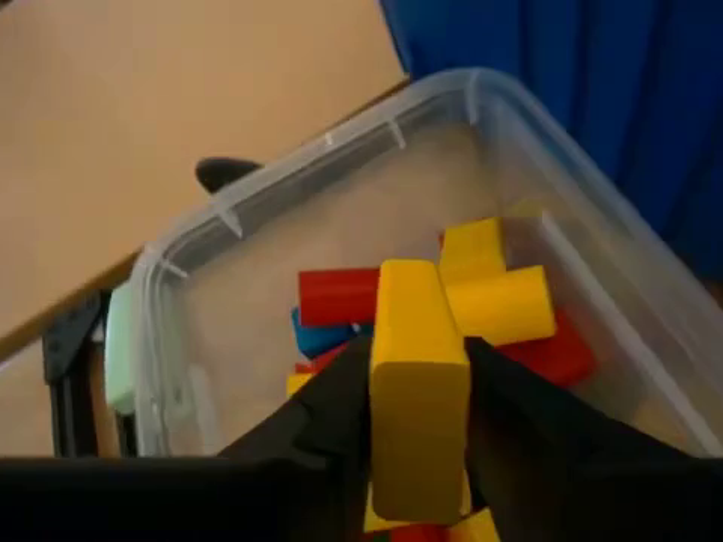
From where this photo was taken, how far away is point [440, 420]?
Looks like 80 millimeters.

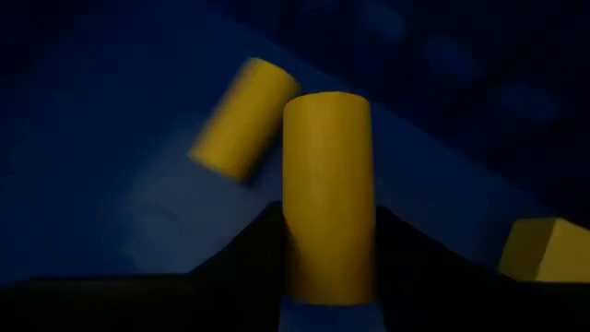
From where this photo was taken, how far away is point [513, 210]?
Looks like 152 millimeters.

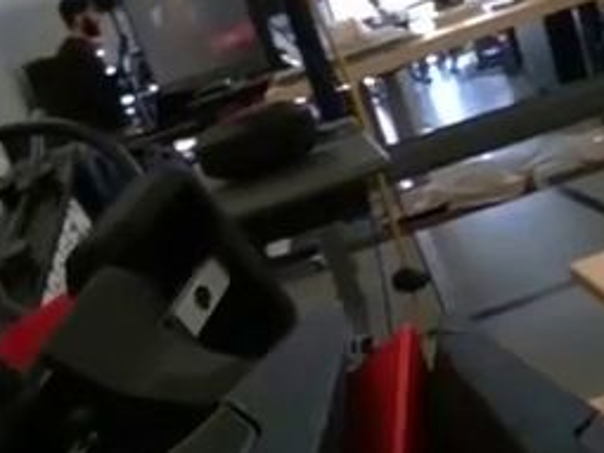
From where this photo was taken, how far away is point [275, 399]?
Looks like 76 millimeters.

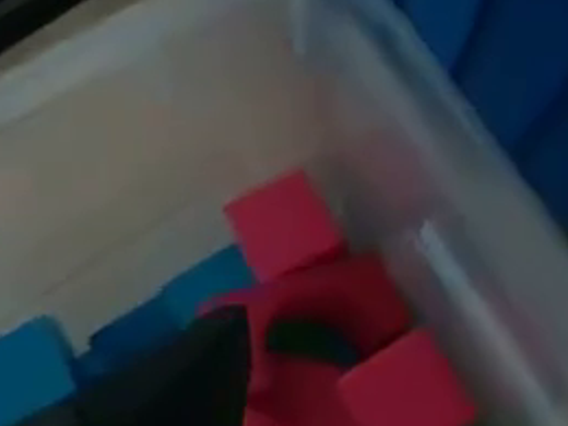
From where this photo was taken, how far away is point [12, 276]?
Looks like 299 millimeters.

